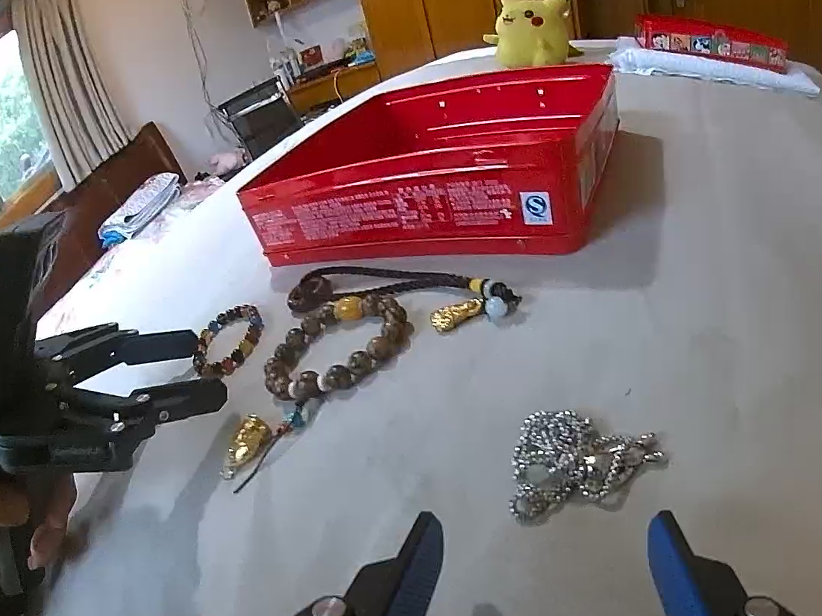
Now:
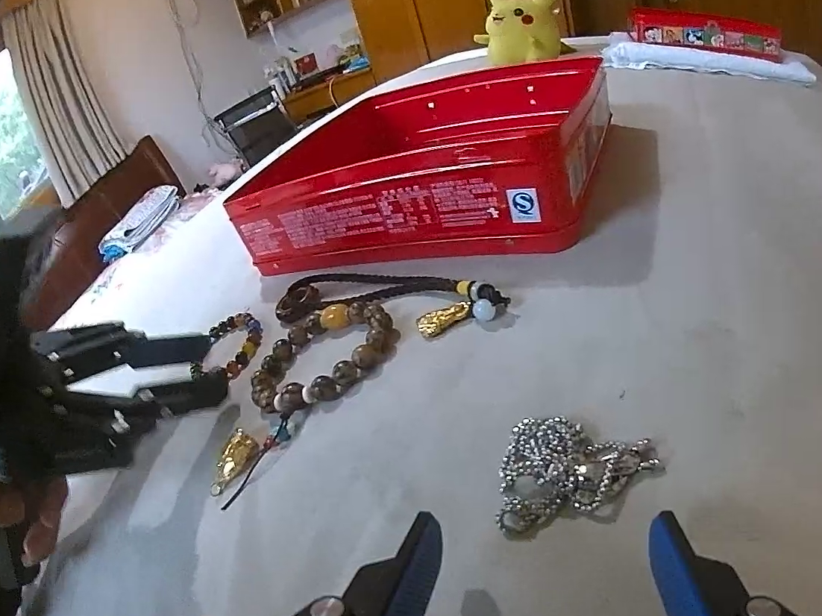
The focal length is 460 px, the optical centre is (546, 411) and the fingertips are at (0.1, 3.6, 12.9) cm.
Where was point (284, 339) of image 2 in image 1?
[297, 329]
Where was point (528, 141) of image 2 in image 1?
[543, 146]
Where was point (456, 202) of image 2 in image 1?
[470, 202]
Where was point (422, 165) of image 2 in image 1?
[437, 165]
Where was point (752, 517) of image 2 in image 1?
[748, 510]
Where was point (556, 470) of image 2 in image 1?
[567, 460]
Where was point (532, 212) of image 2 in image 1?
[544, 214]
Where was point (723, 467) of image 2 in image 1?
[722, 463]
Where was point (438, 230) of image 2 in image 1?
[451, 229]
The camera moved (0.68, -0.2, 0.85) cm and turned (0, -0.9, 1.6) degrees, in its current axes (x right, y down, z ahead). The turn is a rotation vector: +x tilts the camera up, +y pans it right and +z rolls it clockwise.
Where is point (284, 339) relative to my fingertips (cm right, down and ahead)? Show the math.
Match in image 1: (297, 329)
Lens distortion: too large to triangulate
Estimated depth: about 21.2 cm
Right of the camera: about -13.8 cm
Down from the camera: about -3.8 cm
Offset = (right, down, depth) - fingertips = (-13.8, -3.8, 21.2) - (0.1, 3.6, 12.9) = (-13.9, -7.4, 8.3) cm
Between the fingers? no
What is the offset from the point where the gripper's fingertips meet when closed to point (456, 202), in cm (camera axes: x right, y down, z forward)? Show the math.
Match in image 1: (470, 202)
Lens distortion: too large to triangulate
Estimated depth: about 21.7 cm
Right of the camera: about -4.7 cm
Down from the camera: about -10.8 cm
Offset = (right, down, depth) - fingertips = (-4.7, -10.8, 21.7) - (0.1, 3.6, 12.9) = (-4.8, -14.4, 8.8) cm
Between the fingers? no
